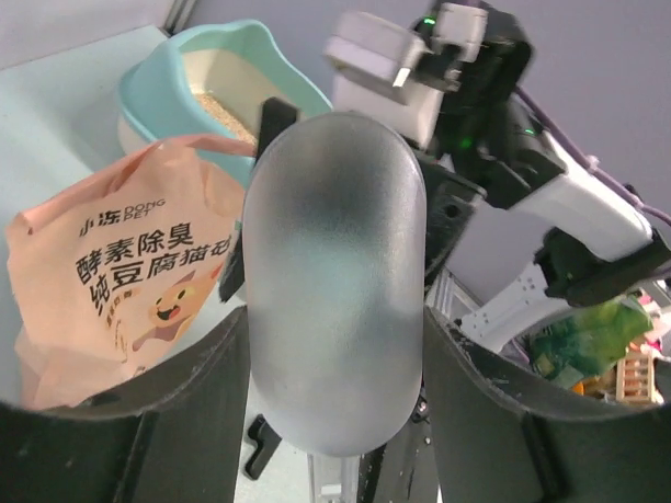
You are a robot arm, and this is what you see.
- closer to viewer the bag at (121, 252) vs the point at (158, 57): The bag at (121, 252)
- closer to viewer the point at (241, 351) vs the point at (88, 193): The point at (241, 351)
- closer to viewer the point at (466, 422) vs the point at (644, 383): The point at (466, 422)
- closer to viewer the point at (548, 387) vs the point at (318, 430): The point at (548, 387)
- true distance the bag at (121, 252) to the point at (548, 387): 13.2 inches
